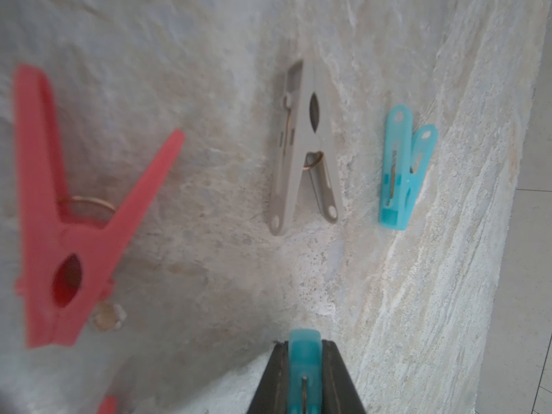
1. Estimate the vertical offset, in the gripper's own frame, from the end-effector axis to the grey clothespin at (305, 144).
7.3 cm up.
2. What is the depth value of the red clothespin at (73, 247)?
About 5.2 cm.
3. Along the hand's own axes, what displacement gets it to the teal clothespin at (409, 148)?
5.1 cm right, 6.6 cm up, 5.5 cm forward.
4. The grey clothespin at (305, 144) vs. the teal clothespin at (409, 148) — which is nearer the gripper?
The grey clothespin.
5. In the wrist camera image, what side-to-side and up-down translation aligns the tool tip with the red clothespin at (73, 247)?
5.2 cm left, 5.9 cm up.
